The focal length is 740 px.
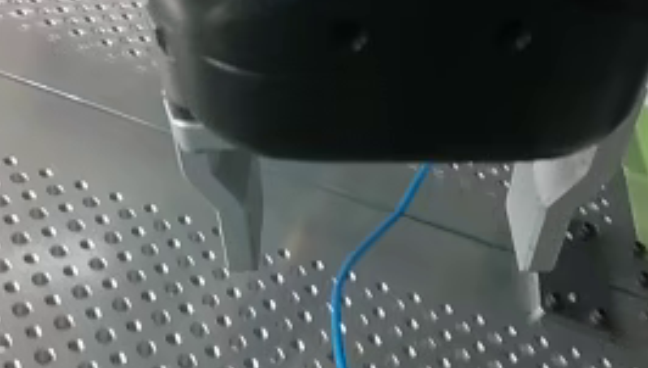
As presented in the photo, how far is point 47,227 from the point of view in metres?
0.389

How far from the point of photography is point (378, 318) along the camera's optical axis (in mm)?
408

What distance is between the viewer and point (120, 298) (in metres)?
0.369

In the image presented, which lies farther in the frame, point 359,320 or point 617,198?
point 617,198

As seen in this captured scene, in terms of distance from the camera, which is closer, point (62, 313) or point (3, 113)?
point (62, 313)

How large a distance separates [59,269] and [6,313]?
0.117ft

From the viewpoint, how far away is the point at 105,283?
37.5 centimetres

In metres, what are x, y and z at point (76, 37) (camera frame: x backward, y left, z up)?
(-0.517, 0.170, 0.100)

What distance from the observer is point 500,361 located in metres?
0.409

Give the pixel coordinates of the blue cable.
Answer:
[337,313]

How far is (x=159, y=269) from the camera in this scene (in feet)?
1.289

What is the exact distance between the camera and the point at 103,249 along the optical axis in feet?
1.273

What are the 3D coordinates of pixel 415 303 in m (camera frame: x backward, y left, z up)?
(-0.424, -0.053, -0.069)

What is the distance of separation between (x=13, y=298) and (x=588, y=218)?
0.387 meters

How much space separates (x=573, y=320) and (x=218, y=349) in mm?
219

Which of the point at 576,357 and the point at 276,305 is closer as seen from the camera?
the point at 276,305

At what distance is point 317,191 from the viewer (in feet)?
1.553

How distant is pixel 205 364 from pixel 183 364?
0.035 ft
